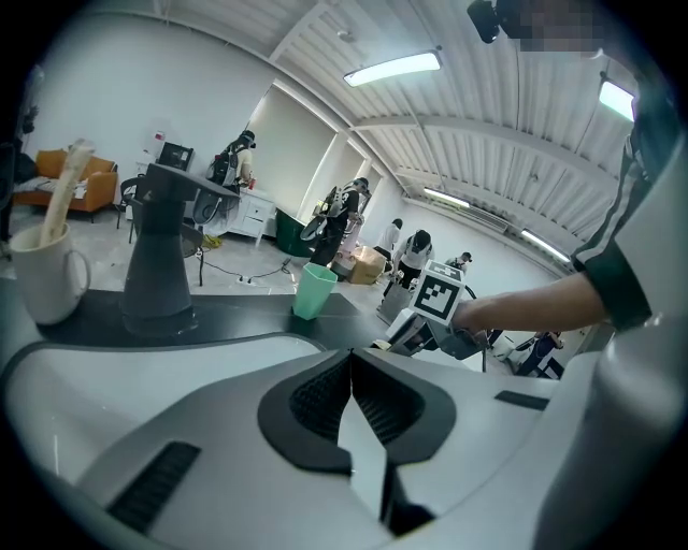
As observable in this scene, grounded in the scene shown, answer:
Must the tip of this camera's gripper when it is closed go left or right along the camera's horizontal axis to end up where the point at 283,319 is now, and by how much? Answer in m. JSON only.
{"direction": "left", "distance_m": 0.119}

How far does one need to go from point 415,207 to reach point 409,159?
1.895 meters

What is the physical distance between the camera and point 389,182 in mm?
4122

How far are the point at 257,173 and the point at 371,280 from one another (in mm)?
2858

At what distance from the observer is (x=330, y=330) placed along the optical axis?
0.307m

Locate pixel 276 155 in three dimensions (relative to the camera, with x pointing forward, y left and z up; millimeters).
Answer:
(2269, 1164, 1973)

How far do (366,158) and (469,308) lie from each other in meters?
4.183

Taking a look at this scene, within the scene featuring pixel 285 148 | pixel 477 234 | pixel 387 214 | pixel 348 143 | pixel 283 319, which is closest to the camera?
pixel 283 319

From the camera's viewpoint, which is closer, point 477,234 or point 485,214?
point 485,214

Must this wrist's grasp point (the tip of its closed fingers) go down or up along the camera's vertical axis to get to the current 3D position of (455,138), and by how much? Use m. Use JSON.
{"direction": "up", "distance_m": 2.065}

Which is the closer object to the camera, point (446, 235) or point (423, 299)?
point (423, 299)

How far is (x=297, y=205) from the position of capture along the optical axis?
305.3cm

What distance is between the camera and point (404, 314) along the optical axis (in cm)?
113.3

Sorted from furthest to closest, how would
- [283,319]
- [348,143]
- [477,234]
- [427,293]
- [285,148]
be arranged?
[477,234]
[348,143]
[285,148]
[283,319]
[427,293]

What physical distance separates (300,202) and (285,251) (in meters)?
1.107

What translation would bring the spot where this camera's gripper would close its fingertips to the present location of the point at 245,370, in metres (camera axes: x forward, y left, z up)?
(0.057, 0.134, -0.070)

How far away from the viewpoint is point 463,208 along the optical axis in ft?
11.921

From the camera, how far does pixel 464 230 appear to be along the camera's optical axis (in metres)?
3.863

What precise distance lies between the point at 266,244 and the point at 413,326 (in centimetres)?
284.9

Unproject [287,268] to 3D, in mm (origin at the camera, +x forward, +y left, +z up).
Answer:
(2258, 840, 59)

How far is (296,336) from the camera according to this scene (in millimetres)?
256

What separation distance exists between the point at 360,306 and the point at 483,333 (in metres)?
2.081

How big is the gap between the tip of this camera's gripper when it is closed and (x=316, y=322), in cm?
21.3

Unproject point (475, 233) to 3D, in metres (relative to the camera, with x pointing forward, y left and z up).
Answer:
(3.669, -3.516, 1.046)

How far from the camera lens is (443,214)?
412.3cm

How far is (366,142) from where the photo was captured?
9.407 feet
